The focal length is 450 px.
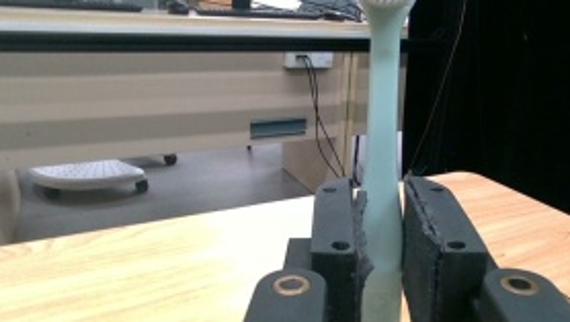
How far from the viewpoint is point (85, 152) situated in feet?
4.867

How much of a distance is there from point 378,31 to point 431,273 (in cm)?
5.1

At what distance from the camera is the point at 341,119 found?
177.5 cm

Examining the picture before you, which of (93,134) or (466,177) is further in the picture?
(93,134)

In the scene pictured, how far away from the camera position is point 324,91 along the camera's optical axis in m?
1.704

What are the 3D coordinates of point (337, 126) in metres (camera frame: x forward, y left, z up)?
(1.777, -0.213, 0.137)

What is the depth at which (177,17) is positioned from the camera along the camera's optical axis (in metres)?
1.446

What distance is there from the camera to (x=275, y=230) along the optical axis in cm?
42.1

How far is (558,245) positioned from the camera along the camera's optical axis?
15.38 inches

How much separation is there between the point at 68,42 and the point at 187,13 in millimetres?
607

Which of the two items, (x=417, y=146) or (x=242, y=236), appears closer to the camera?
(x=242, y=236)

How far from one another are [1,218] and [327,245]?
1789mm

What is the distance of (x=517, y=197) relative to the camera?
49.6 centimetres

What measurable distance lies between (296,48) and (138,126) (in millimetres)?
600

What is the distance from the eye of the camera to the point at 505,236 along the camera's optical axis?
40.6 centimetres

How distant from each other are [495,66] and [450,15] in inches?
9.34

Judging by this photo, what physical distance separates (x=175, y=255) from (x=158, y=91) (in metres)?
1.198

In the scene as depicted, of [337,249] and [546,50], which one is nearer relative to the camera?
[337,249]

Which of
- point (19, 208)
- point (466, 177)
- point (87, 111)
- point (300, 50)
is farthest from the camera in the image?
point (19, 208)

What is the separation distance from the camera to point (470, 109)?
1485 mm

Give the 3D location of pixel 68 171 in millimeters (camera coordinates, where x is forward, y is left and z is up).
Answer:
(2040, 929, -49)

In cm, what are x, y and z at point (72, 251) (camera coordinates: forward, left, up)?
(38.7, 17.5, -7.6)

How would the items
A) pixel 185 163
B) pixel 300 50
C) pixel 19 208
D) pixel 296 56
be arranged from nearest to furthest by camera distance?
1. pixel 300 50
2. pixel 296 56
3. pixel 19 208
4. pixel 185 163
